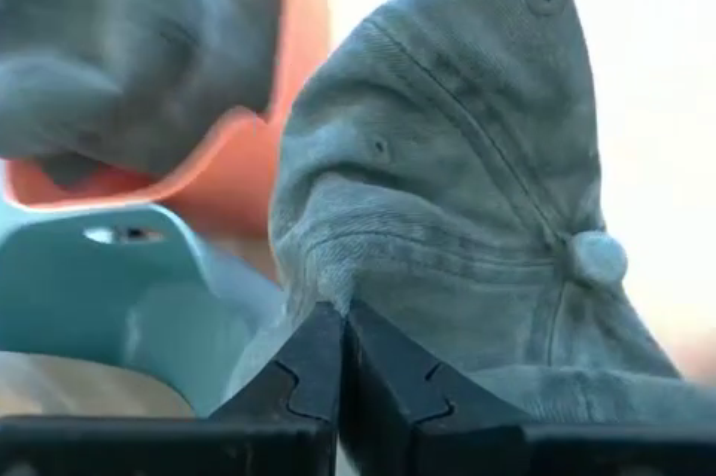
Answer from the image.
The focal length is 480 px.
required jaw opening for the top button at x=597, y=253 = 16 mm
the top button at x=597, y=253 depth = 131 mm
